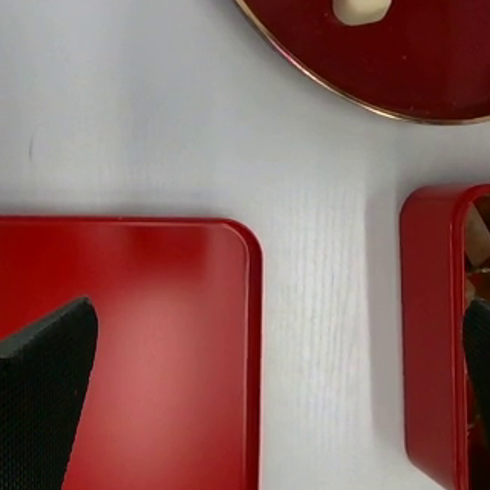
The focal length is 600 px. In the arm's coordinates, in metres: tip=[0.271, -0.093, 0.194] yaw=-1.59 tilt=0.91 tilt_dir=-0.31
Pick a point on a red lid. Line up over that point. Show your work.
Red lid: at (160, 489)
Going straight down, the gripper lands at: (163, 267)
Gap right in the image ≈ -0.002 m
Gap up in the image ≈ -0.120 m
Image right, in the arm's axes = (cos(yaw), sin(yaw)) = (cos(-1.59), sin(-1.59)) = (-0.019, -1.000)
Image up, in the arm's axes = (-sin(yaw), cos(yaw)) = (1.000, -0.019)
Move = gap right × image right + gap up × image up = -0.002 × (-0.019, -1.000) + (-0.120) × (1.000, -0.019) = (-0.120, 0.004) m
New position = tip + move = (0.271, -0.093) + (-0.120, 0.004) = (0.151, -0.089) m
Length of the move = √((-0.120)² + 0.004²) = 0.120 m
Lined up before the move (within 0.02 m)? 0.120 ≥ 0.02, so no
